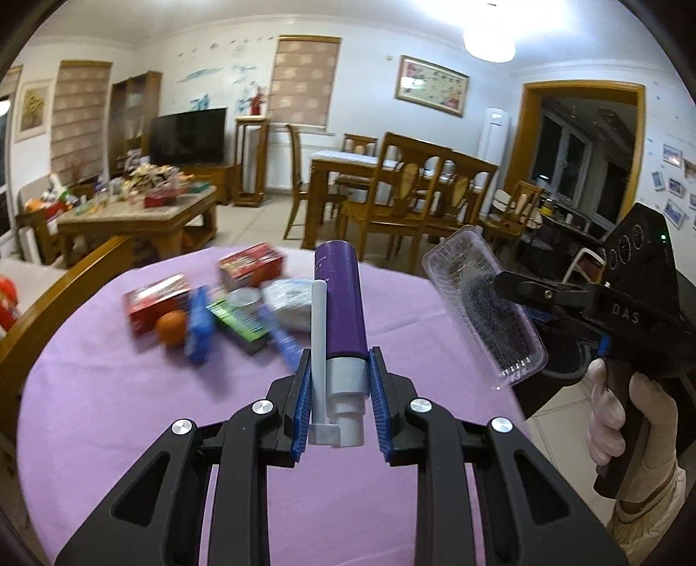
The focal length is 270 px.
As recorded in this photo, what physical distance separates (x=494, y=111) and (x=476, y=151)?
0.704m

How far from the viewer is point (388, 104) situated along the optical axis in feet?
9.404

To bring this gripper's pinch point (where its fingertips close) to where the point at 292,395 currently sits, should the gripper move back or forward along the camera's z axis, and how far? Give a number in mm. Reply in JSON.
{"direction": "back", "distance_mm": 44}

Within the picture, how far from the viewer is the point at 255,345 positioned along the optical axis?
256 millimetres

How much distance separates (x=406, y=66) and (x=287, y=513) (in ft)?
13.195

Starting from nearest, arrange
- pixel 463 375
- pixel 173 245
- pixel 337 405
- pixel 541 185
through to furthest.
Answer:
pixel 337 405, pixel 463 375, pixel 173 245, pixel 541 185

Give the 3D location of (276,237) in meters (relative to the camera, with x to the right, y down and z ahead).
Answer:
(-0.592, -0.484, 2.327)

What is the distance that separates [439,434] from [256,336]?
8.82 inches

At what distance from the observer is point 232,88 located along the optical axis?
259.5 centimetres

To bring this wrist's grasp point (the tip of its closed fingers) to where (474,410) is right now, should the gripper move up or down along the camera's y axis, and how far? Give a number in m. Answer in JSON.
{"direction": "down", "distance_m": 0.085}

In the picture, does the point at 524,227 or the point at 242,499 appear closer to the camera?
the point at 242,499

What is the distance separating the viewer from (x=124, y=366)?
0.673ft

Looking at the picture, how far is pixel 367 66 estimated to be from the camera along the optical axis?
8.411 ft

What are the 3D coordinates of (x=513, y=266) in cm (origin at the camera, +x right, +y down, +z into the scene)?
(199.3, -29.5, 267.0)

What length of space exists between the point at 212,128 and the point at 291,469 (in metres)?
3.589

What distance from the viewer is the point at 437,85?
2.660 m

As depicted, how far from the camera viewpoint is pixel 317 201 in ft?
6.404

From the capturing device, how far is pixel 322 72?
2.612m

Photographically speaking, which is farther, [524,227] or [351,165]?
[524,227]

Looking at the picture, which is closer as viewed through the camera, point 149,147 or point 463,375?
point 463,375

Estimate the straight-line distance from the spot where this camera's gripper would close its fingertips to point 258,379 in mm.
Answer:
140

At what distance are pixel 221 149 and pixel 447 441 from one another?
3.564 m

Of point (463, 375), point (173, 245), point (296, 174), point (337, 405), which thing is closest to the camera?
point (337, 405)

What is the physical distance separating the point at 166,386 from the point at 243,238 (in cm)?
222.6

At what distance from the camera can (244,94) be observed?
2671mm

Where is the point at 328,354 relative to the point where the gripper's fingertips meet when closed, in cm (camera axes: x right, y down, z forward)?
(-0.6, -1.0, -2.4)

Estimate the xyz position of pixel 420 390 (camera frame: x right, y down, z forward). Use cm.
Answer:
(7.8, 9.9, 24.8)
